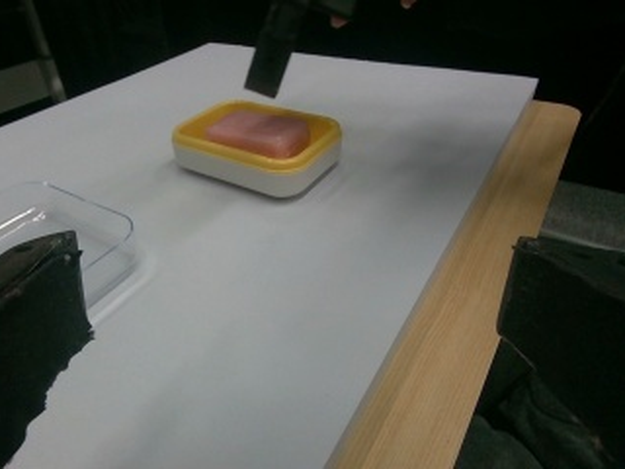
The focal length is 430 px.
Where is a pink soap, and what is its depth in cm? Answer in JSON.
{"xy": [264, 133], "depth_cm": 33.5}
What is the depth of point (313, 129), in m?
0.361
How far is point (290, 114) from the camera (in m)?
0.377
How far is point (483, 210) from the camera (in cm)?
33.1
